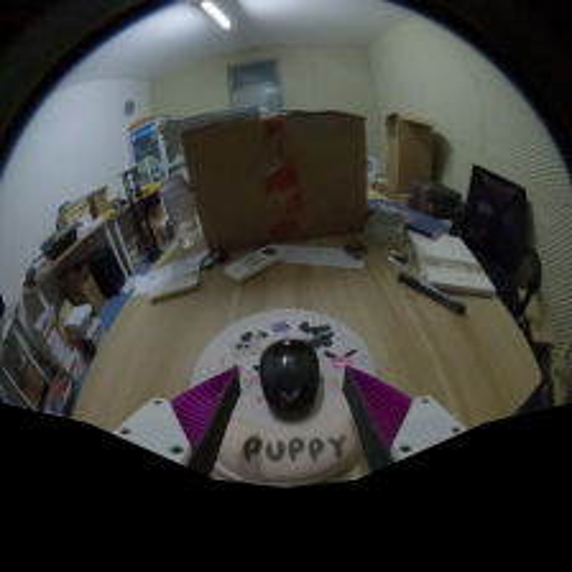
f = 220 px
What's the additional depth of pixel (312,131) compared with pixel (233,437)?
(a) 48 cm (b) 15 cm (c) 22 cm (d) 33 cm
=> (c) 22 cm
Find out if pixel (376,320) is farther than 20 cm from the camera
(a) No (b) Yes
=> (b) Yes
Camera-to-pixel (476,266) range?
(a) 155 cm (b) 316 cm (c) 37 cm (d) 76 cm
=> (c) 37 cm
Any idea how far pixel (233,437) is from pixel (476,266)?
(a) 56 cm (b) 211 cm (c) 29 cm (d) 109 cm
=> (a) 56 cm
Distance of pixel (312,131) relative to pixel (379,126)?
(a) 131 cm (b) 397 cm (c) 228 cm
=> (b) 397 cm
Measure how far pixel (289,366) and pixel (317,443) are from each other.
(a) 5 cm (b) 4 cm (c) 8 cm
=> (c) 8 cm
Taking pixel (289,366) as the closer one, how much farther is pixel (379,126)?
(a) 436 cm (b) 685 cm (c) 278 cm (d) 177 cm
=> (c) 278 cm
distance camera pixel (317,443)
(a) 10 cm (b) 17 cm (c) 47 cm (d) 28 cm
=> (b) 17 cm
